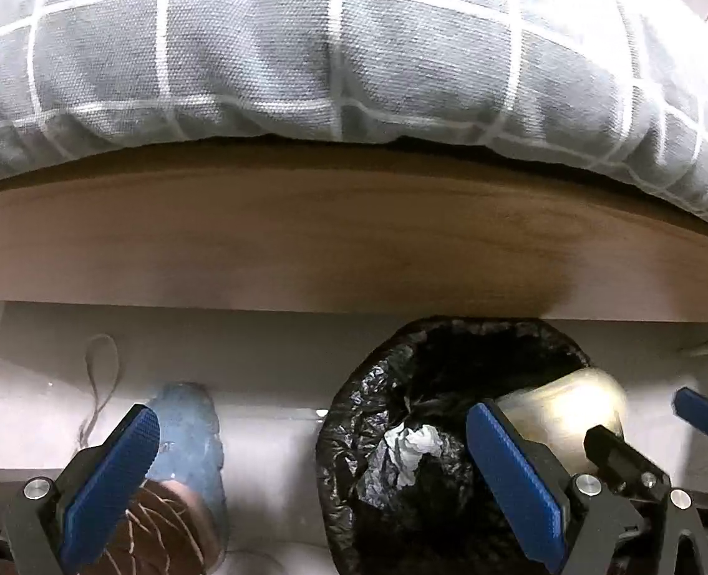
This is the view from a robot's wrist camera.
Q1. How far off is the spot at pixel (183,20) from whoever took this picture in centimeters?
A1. 7.6 cm

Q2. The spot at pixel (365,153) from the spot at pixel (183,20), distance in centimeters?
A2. 8.6 cm

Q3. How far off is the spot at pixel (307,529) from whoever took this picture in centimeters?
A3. 44.1 cm

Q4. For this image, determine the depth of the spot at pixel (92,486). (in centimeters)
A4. 6.2 cm

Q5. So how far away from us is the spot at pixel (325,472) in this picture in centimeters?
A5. 23.8 cm

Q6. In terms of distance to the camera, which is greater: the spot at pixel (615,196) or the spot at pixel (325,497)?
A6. The spot at pixel (325,497)

